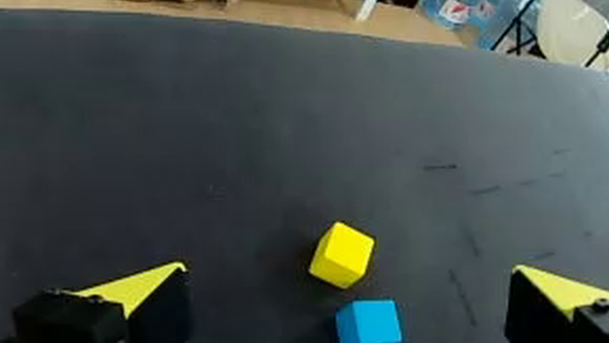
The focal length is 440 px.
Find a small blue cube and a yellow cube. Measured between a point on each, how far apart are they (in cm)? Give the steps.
Small blue cube: pixel (366, 323), depth: about 25.1 cm
Yellow cube: pixel (339, 264), depth: about 27.2 cm
Offset in the image plane: about 3.7 cm
Depth offset = 27.2 - 25.1 = 2.1 cm
Straight-line distance = sqrt(offset in the image plane^2 + depth offset^2) = sqrt(3.7^2 + 2.1^2) = 4.3 cm
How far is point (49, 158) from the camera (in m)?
0.258
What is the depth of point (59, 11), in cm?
34.4
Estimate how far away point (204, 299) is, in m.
0.248
